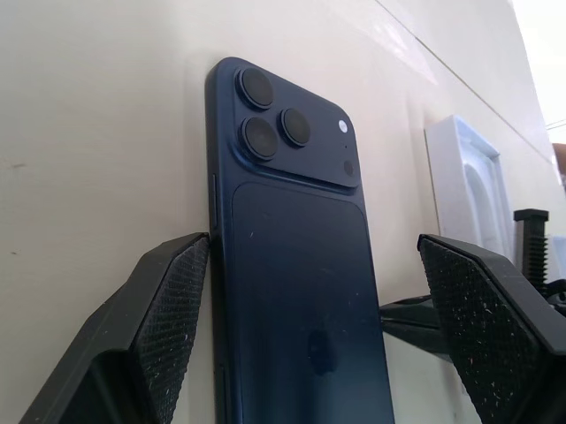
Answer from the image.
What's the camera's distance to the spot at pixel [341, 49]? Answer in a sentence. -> Its depth is about 7.6 inches.
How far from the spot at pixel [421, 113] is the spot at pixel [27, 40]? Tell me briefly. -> About 9.3 inches apart.
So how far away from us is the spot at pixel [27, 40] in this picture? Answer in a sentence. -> The spot at pixel [27, 40] sits about 3.4 inches away.
